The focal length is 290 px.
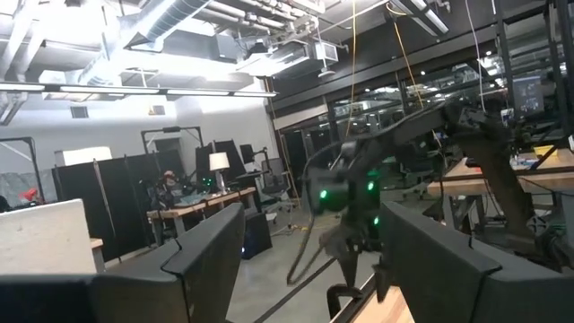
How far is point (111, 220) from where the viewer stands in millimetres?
3815

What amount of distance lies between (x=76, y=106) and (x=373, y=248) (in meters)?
5.15

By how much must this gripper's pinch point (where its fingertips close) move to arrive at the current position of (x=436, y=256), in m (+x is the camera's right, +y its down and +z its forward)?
(0.027, 0.004, -0.038)

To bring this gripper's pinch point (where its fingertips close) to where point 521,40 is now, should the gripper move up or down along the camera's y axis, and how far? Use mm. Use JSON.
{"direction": "up", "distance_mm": 1505}

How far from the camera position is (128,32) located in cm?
296.5

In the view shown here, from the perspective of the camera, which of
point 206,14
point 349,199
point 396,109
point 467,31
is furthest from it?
point 396,109

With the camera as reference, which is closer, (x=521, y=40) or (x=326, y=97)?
(x=521, y=40)

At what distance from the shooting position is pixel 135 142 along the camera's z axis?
4.59m

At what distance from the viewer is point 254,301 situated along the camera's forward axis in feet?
8.96

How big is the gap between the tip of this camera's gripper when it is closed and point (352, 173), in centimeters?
38.9

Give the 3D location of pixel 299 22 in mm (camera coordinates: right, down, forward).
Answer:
(135, -1880, 3844)

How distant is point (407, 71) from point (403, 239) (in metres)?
4.96

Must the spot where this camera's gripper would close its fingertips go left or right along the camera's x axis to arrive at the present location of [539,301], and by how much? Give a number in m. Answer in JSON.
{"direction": "right", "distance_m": 0.030}

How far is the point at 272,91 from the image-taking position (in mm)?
5589

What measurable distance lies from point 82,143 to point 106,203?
110.3 centimetres

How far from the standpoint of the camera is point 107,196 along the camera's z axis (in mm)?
3842

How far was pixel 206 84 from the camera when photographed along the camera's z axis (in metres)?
5.01

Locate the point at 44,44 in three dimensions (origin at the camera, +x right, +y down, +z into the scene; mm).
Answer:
(-2861, -1404, 3364)

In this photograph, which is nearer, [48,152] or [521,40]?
[521,40]

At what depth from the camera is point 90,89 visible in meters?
3.77

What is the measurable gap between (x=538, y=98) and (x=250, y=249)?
136.76 inches

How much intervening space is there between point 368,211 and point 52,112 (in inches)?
201.75

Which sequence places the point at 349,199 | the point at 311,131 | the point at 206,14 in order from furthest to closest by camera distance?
the point at 311,131, the point at 206,14, the point at 349,199

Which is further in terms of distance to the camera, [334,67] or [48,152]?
[334,67]

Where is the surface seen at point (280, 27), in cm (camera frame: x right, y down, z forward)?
(-11.6, -183.0, 386.8)

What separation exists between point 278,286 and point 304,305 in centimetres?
48.7

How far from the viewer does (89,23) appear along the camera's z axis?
3.17m
